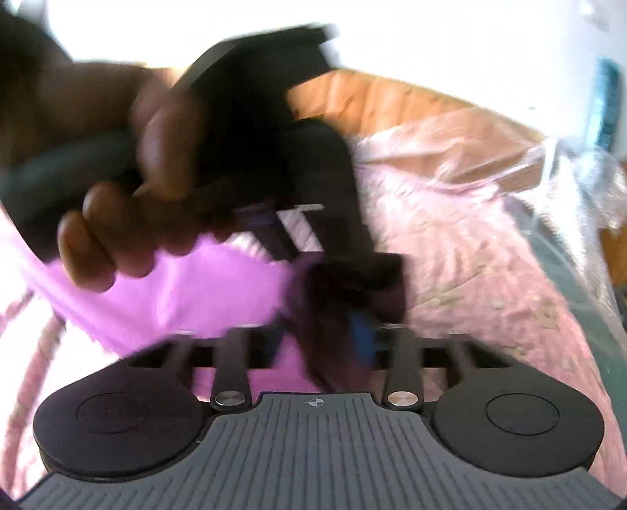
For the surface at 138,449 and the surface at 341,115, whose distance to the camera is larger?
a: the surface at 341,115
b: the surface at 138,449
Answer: a
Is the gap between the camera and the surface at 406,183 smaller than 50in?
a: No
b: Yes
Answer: b
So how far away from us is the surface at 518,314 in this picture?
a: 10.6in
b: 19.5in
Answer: a
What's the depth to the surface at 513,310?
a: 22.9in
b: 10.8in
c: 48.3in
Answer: b
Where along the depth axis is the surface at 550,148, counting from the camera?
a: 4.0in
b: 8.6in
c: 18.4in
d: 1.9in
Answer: c
